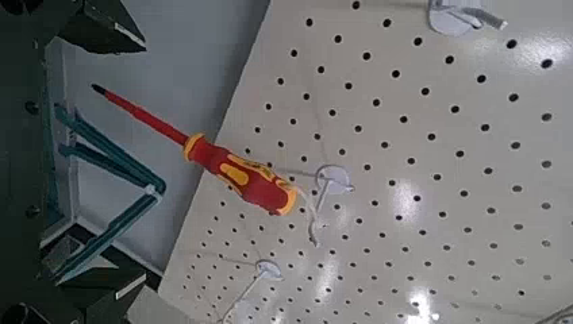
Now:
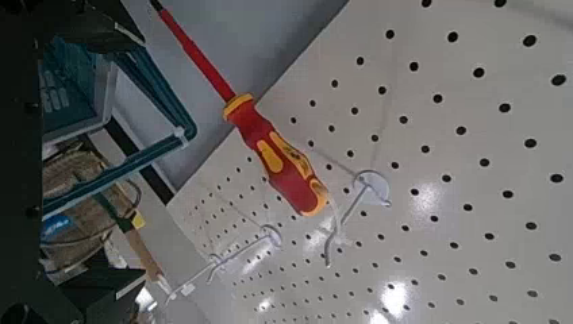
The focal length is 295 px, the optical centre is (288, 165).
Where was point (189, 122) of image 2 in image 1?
[156, 178]
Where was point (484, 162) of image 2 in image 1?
[403, 119]
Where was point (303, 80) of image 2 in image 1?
[243, 114]
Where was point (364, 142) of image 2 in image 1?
[310, 143]
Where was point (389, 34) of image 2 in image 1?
[294, 53]
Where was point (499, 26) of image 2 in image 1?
[363, 20]
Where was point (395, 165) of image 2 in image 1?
[342, 152]
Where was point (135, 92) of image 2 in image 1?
[96, 190]
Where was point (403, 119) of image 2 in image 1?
[332, 112]
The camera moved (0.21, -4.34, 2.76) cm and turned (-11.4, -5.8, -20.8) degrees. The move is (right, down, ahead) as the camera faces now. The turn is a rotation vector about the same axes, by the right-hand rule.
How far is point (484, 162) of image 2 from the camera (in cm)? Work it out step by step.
In image 1: (403, 119)
Lens distortion: small
With the camera's turn undone = (403, 119) rotated by (11.4, 5.8, 20.8) degrees = (465, 108)
Shift in y = 108 − 162 = -54 px
Pixels from centre = 108 − 165 = -57 px
Depth = (focal length × move down − pixels from centre × move ahead) ÷ shift = (295 × (-4.34) − (-57) × 2.76) ÷ (-54) = (-1280.3 − (-157.32)) ÷ (-54) = -1122.98 ÷ (-54) = 20.8 cm
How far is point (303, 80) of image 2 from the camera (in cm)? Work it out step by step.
In image 1: (243, 114)
Lens distortion: small
With the camera's turn undone = (243, 114) rotated by (11.4, 5.8, 20.8) degrees = (304, 44)
Shift in y = 44 − 80 = -36 px
Pixels from centre = 44 − 165 = -121 px
Depth = (focal length × move down − pixels from centre × move ahead) ÷ shift = (295 × (-4.34) − (-121) × 2.76) ÷ (-36) = (-1280.3 − (-333.96)) ÷ (-36) = -946.34 ÷ (-36) = 26.3 cm
